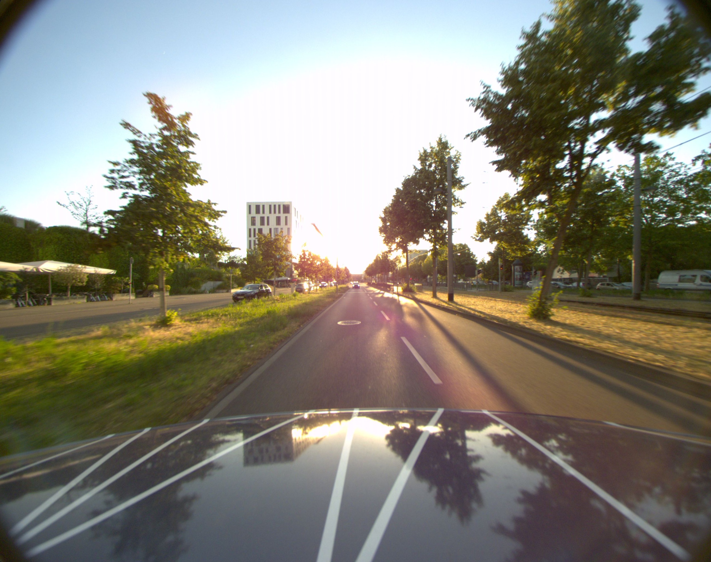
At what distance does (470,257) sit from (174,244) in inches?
2753

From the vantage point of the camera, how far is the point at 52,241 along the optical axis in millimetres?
23581

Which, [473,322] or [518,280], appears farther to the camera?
[518,280]

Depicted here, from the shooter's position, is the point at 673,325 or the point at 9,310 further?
the point at 9,310

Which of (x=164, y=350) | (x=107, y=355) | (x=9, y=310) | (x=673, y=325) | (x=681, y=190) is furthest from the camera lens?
(x=681, y=190)

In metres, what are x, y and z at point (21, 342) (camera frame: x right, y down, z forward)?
(-9.54, 1.66, 7.10)

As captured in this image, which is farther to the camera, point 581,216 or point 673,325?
point 581,216

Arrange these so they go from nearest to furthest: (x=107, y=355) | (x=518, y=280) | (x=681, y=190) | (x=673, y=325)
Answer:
1. (x=107, y=355)
2. (x=673, y=325)
3. (x=681, y=190)
4. (x=518, y=280)

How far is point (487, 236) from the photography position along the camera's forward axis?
28343 mm

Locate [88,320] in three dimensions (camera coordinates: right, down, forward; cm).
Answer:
(-1196, 164, 1113)

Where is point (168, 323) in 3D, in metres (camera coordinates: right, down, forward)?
(-5.95, 1.25, 7.86)

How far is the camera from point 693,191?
24006 millimetres

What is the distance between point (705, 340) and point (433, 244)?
1265 cm

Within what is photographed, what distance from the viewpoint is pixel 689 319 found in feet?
29.7

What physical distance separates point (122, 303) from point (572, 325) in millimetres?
27019

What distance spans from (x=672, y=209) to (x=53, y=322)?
45.8 meters

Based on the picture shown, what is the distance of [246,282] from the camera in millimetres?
41840

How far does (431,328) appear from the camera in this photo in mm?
8457

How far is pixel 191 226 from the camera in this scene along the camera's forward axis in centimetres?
664

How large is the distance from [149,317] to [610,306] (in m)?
23.5

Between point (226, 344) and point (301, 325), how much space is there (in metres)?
3.19

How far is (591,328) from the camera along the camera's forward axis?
23.9ft

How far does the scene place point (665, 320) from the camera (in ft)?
27.9
